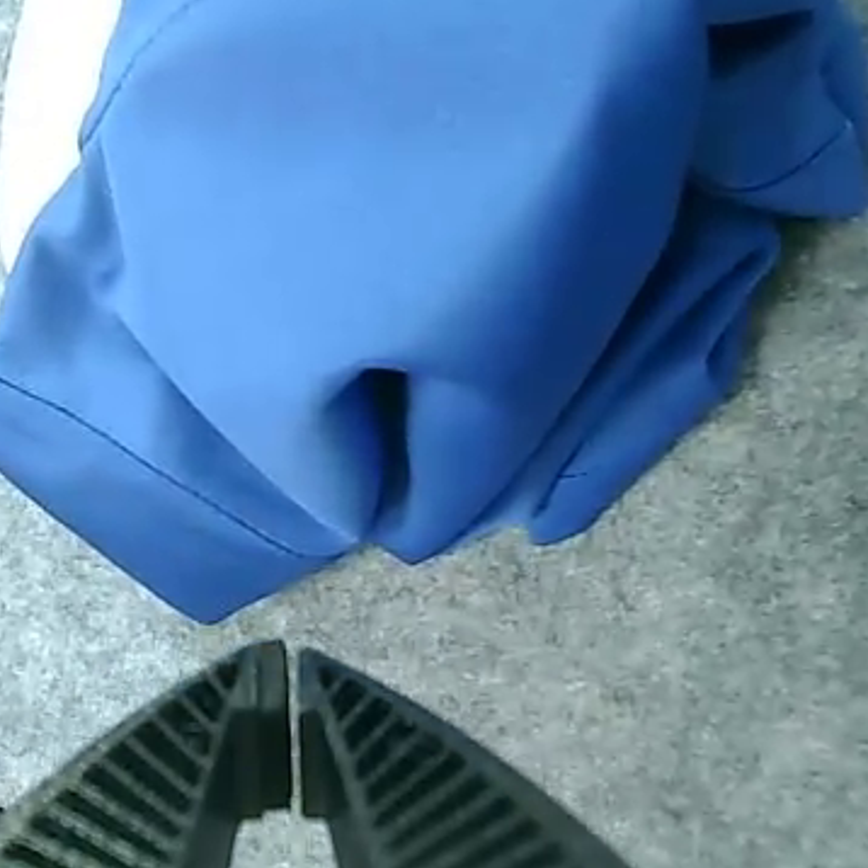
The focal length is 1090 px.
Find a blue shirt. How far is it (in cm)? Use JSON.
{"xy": [406, 221], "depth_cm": 15.0}
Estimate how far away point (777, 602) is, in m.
0.223
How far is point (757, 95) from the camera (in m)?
0.168
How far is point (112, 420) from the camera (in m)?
0.222
